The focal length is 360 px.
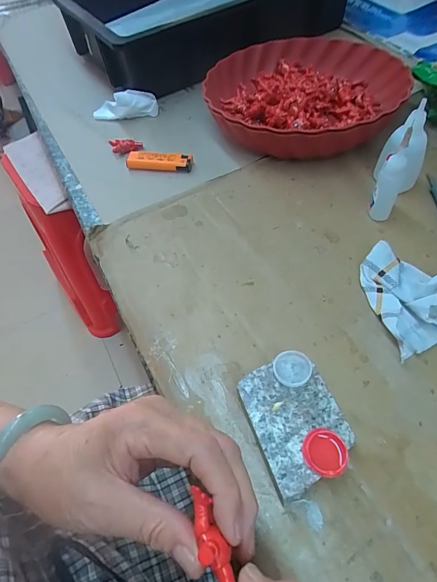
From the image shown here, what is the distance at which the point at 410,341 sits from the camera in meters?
0.287

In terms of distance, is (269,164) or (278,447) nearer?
(278,447)

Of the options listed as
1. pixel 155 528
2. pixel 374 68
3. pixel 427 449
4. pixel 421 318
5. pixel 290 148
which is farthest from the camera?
pixel 374 68

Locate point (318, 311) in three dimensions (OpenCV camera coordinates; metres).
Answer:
(0.087, 0.018, 0.315)

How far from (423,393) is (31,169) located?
96.1cm

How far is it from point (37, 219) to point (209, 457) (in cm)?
87.9

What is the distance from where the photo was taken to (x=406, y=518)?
0.226m

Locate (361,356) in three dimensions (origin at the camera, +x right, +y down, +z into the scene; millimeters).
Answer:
(114, 53, 289)

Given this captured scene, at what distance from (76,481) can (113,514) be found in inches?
0.96

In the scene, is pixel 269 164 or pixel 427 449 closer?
pixel 427 449

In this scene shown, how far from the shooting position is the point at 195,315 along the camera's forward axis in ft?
1.044

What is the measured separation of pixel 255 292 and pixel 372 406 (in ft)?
0.433

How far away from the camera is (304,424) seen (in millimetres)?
244

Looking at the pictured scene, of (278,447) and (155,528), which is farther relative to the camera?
(278,447)

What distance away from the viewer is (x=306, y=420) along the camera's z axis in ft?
0.805

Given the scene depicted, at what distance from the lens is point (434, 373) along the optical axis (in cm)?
27.7

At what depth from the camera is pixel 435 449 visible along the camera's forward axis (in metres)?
0.247

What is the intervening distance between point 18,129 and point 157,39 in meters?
1.734

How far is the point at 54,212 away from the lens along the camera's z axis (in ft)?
2.705

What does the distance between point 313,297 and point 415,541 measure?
183mm

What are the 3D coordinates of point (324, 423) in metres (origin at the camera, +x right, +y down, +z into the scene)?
(0.072, 0.089, 0.243)

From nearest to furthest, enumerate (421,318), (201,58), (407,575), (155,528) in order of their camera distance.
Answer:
1. (155,528)
2. (407,575)
3. (421,318)
4. (201,58)

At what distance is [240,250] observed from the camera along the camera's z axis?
0.357m
